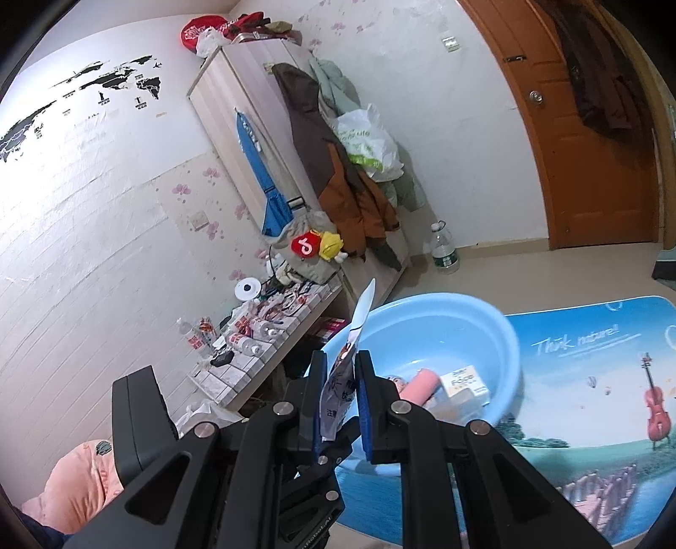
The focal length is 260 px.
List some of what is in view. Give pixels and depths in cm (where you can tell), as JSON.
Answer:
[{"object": "pink cylinder", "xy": [416, 382], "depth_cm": 31.3}, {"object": "world-map decal", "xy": [104, 82]}, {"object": "water bottle", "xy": [444, 249]}, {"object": "wardrobe", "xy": [258, 125], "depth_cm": 91.8}, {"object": "floor mat", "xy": [592, 380]}, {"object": "low tiled shelf", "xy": [249, 359], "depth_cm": 89.7}]

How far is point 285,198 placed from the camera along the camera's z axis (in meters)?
1.026

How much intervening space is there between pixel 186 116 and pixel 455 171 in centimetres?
158.3

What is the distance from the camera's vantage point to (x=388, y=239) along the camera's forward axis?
61.47 inches

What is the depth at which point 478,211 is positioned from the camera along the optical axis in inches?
53.74

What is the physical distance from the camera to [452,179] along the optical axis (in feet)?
4.377

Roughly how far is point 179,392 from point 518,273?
1887mm

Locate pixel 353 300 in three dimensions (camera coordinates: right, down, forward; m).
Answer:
(0.077, 0.052, 1.305)

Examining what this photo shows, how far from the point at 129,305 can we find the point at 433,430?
1.246 metres

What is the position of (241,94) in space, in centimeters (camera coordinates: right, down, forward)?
(-43.3, -87.0, 85.1)

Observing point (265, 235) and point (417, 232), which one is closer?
point (265, 235)

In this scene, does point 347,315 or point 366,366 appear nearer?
point 366,366

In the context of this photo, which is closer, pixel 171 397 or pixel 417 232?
pixel 171 397

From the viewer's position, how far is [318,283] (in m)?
1.157

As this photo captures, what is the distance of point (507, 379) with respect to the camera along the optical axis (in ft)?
0.617

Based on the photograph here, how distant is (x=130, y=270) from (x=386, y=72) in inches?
66.49

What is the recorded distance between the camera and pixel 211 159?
3.794 feet

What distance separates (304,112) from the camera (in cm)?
92.7
